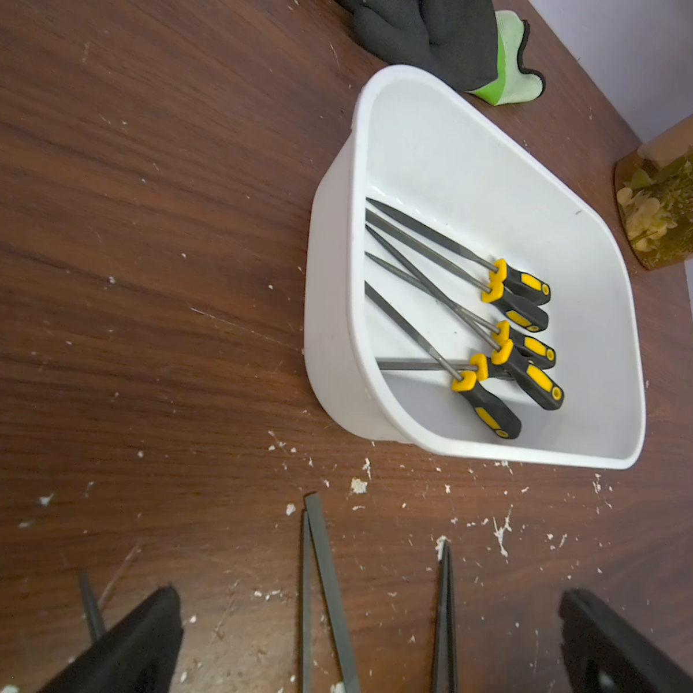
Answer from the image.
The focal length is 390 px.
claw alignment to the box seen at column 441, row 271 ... Right by 0.051 metres and up by 0.028 metres.
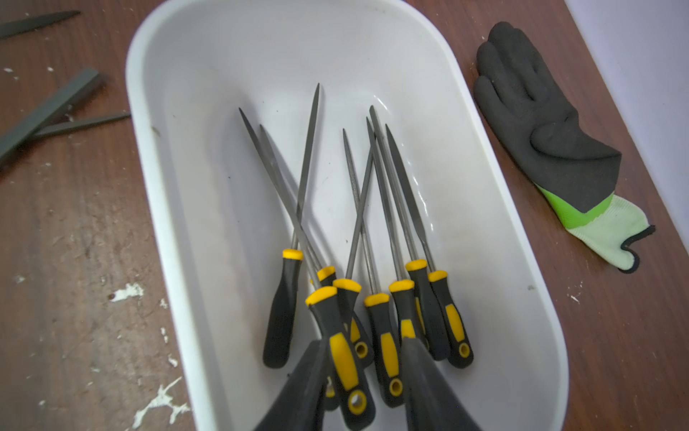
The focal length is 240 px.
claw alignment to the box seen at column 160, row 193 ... Left by 0.074 metres and up by 0.054 metres.
